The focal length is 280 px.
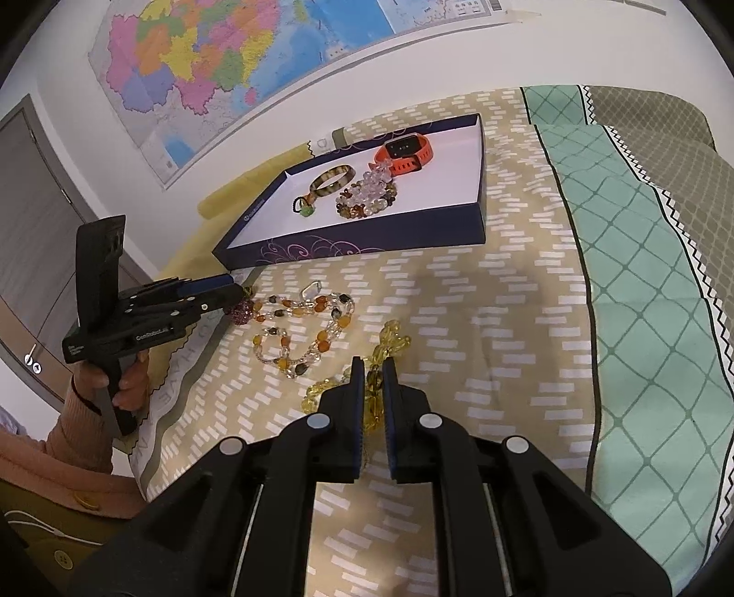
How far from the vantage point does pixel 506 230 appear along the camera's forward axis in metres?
0.17

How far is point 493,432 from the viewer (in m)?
0.10

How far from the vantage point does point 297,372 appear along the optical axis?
0.16 metres

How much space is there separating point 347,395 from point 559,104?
398 millimetres

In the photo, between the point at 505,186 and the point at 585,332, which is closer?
the point at 585,332

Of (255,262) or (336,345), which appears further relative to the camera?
(255,262)

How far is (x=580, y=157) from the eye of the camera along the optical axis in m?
0.18

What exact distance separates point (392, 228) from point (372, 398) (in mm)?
114

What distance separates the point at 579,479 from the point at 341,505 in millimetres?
101

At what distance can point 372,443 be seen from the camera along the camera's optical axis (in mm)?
118

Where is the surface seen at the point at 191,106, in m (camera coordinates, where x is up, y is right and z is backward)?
(0.405, -0.383, -0.413)

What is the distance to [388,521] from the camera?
89 mm

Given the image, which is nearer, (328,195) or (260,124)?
(328,195)

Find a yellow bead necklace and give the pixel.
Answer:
(390, 342)

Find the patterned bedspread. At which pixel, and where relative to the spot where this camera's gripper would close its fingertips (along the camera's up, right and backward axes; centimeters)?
(505, 285), offset (4.2, 7.3, -1.3)

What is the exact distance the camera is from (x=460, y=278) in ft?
0.53

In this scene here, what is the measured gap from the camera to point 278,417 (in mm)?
150

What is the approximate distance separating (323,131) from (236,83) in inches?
7.99

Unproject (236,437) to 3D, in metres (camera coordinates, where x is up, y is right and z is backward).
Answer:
(-0.042, -0.039, -0.068)
